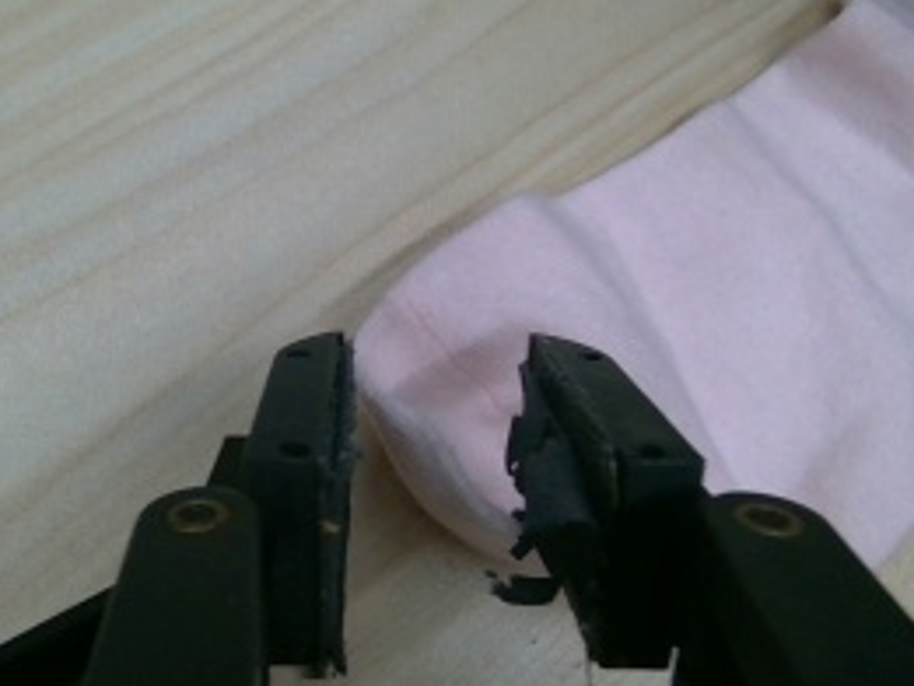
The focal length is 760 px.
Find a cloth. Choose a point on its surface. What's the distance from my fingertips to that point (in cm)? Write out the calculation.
Where the fingertips would meet: at (436, 411), depth ≈ 11.4 cm
Cloth: at (831, 267), depth ≈ 14.0 cm
Forward = object depth − fingertip depth = 14.0 − 11.4 = 2.6 cm
Right of the fingertips ≈ 7.6 cm
Down from the fingertips ≈ -2.5 cm
Straight-line distance = √(forward² + right² + down²) = √(2.6² + 7.6² + (-2.5)²) = 8.4 cm
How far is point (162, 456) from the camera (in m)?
0.121
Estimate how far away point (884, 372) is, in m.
0.136
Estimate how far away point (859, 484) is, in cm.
13.0
